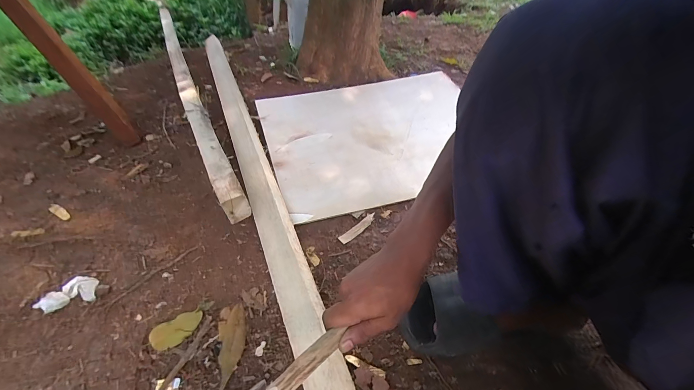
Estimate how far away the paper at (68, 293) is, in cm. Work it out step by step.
Endpoints: (32, 305), (96, 287)
True span ≈ 10.6 cm
Span in pixels = √((96 − 32)² + (305 − 287)²) = 66 px
Focal length ≈ 310 px
Distance = focal length × true span / span in pixels = 310 × 10.6 / 66 = 49.8 cm
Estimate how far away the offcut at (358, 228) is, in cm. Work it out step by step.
Endpoints: (340, 241), (374, 214)
True span ≈ 8.8 cm
Span in pixels = √((374 − 340)² + (241 − 214)²) = 43 px
Distance = focal length × true span / span in pixels = 310 × 8.8 / 43 = 63.4 cm
